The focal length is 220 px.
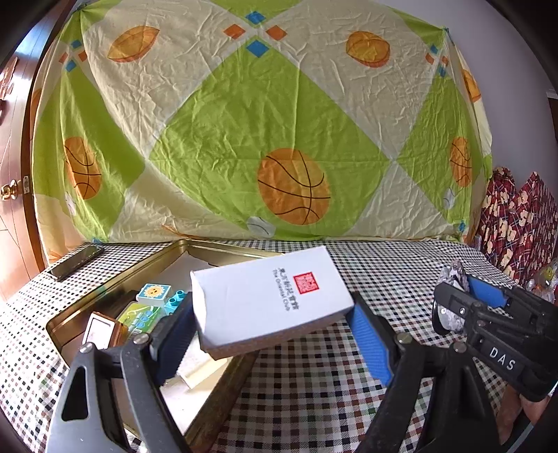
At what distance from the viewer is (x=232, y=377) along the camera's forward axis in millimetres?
128

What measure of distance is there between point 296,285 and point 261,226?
363 mm

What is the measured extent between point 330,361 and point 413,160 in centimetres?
49.5

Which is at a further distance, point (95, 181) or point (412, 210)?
point (412, 210)

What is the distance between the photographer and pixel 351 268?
37.8 centimetres

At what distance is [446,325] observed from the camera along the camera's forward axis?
0.135 metres

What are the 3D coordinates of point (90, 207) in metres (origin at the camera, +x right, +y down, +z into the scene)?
(-0.432, -0.074, 0.363)

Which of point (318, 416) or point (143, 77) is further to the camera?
point (143, 77)

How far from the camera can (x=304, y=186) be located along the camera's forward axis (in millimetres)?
421

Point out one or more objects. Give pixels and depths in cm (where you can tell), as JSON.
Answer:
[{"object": "checked tablecloth", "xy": [314, 383], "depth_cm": 16.0}, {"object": "blue studded toy brick", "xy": [175, 299]}, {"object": "dark red patterned fabric", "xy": [516, 216]}, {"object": "red square seal", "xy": [307, 283], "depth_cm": 10.4}, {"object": "green printed card", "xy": [138, 315], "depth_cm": 18.6}, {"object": "sun", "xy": [153, 293], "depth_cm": 22.1}]

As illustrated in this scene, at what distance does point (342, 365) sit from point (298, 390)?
5.4 cm

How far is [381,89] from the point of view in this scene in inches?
14.12

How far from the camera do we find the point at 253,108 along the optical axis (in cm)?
35.5

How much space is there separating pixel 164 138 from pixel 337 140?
1.159 ft

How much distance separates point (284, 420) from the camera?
124 millimetres

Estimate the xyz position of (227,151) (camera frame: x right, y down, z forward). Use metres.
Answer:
(-0.088, -0.168, 0.381)

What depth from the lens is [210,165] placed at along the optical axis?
38.8cm

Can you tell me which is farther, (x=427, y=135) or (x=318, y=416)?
(x=427, y=135)
